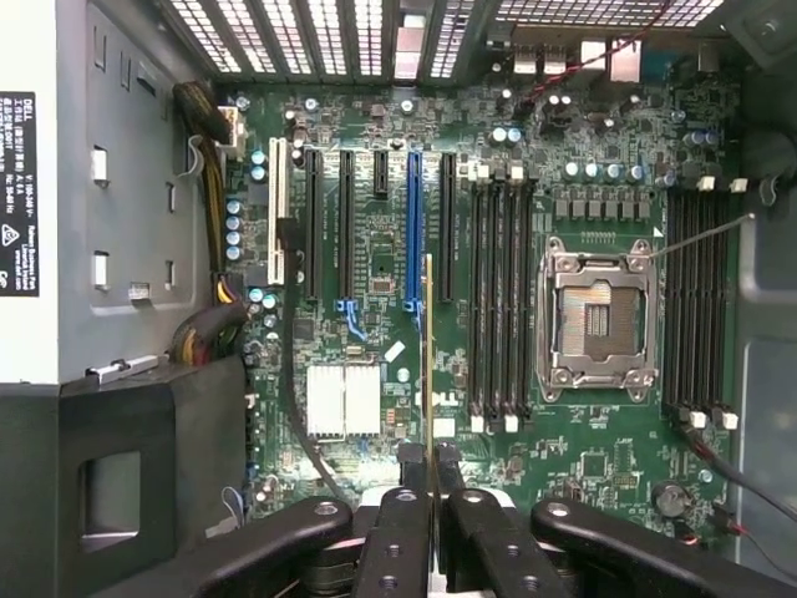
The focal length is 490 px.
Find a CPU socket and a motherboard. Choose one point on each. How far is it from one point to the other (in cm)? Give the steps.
CPU socket: at (595, 299), depth ≈ 30.3 cm
Motherboard: at (488, 224), depth ≈ 30.1 cm
Offset in the image plane ≈ 8.1 cm
Depth offset = 30.3 - 30.1 = 0.2 cm
Straight-line distance = √(offset in the image plane² + depth offset²) = √(8.1² + 0.2²) = 8.1 cm
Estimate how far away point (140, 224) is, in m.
0.21
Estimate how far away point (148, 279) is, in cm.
21.8
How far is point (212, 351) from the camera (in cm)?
27.1
